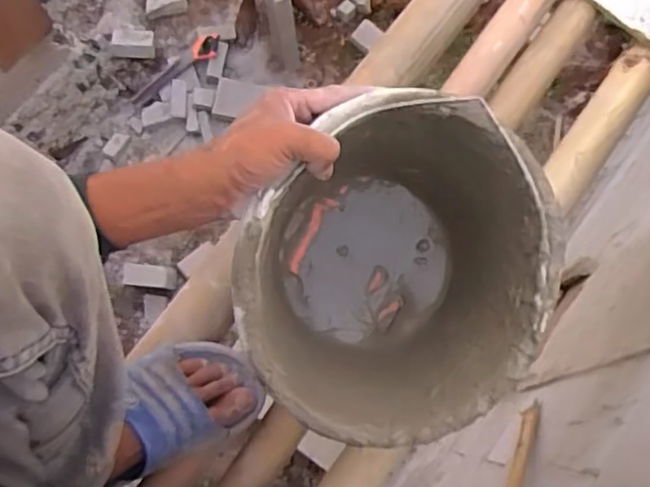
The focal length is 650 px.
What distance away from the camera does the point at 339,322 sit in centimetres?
70.1

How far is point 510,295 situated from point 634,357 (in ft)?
1.591

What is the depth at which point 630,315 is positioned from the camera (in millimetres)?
1085

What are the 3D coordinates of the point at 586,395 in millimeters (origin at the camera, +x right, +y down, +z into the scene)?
(422, 245, 1044)

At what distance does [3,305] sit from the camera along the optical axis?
274 millimetres

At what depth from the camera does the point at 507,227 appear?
58.3 centimetres

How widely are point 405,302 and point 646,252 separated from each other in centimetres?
73.5

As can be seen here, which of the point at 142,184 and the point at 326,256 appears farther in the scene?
the point at 326,256

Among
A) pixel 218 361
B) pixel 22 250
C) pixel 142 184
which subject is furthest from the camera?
pixel 218 361

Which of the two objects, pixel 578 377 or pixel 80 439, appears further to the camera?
pixel 578 377

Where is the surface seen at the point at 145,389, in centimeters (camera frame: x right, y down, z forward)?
(-18.1, 14.7, 65.7)

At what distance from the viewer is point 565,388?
1.160 m

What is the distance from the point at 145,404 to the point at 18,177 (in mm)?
414

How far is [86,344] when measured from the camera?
351 mm

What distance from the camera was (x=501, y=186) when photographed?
57.5 centimetres

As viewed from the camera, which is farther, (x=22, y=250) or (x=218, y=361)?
(x=218, y=361)

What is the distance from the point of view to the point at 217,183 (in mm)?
483

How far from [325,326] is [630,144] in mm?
2154

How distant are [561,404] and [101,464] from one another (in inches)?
32.99

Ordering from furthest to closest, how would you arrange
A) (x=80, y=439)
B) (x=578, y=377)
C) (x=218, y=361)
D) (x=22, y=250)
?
1. (x=578, y=377)
2. (x=218, y=361)
3. (x=80, y=439)
4. (x=22, y=250)

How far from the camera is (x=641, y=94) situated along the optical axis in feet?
2.782

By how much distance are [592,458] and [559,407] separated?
28.3cm

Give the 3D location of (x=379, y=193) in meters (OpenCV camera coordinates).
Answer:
(0.059, -0.055, 0.712)
